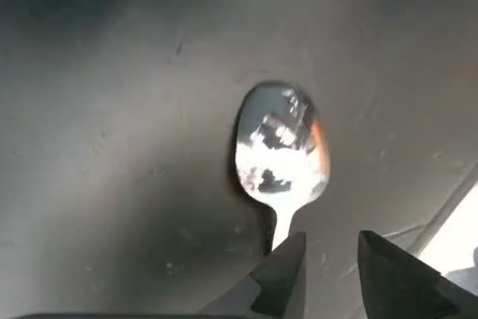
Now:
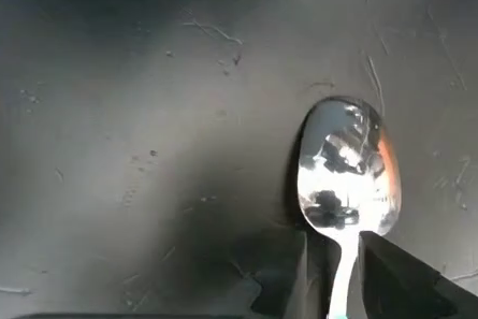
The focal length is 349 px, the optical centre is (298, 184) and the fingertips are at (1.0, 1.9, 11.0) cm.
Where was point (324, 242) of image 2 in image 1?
[263, 209]
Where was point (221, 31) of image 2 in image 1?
[161, 27]
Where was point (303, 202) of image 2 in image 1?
[242, 174]
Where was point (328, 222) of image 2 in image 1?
[264, 191]
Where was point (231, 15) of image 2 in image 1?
[170, 11]
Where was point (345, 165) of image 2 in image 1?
[281, 144]
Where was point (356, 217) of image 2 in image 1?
[289, 186]
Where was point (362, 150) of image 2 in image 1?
[297, 130]
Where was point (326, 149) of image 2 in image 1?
[263, 129]
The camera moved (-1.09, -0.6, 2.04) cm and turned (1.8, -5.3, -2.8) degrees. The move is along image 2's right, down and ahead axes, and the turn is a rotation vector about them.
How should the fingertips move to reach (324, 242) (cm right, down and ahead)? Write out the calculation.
In image 1: (263, 209)
Lens distortion: small
Without the rotation = (263, 209) rotated by (-1.8, 5.3, 2.8) degrees = (294, 219)
Disparity in x = 294 - 324 = -30 px
Pixels from centre = 294 - 298 = -4 px
Depth = (focal length × move right - pixels from centre × move ahead) / disparity = (349 × (-1.09) - (-4) × 2.04) / (-30) = (-380.41 - (-8.16)) / (-30) = -372.25 / (-30) = 12.4 cm
Right of the camera = (x - centre x) × depth / focal length = (324 - 298) × 12.4 / 349 = 0.9 cm
Down from the camera = (y - centre y) × depth / focal length = (242 - 184) × 12.4 / 349 = 2.1 cm
From the fingertips = (right, down, depth) - fingertips = (0.9, 2.1, 12.4) - (1.0, 1.9, 11.0) = (-0.1, 0.2, 1.4) cm
Would the fingertips close on that exact spot? maybe
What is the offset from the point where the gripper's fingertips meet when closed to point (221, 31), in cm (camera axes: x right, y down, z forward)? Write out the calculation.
In image 1: (161, 27)
Lens distortion: small
Without the rotation = (161, 27) rotated by (-1.8, 5.3, 2.8) degrees = (206, 39)
Disparity in x = 206 - 221 = -15 px
Pixels from centre = 206 - 298 = -92 px
Depth = (focal length × move right - pixels from centre × move ahead) / disparity = (349 × (-1.09) - (-92) × 2.04) / (-15) = (-380.41 - (-187.68)) / (-15) = -192.73 / (-15) = 12.8 cm
Right of the camera = (x - centre x) × depth / focal length = (221 - 298) × 12.8 / 349 = -2.8 cm
Down from the camera = (y - centre y) × depth / focal length = (31 - 184) × 12.8 / 349 = -5.6 cm
From the fingertips = (right, down, depth) - fingertips = (-2.8, -5.6, 12.8) - (1.0, 1.9, 11.0) = (-3.8, -7.5, 1.8) cm
Would the fingertips close on that exact spot? no
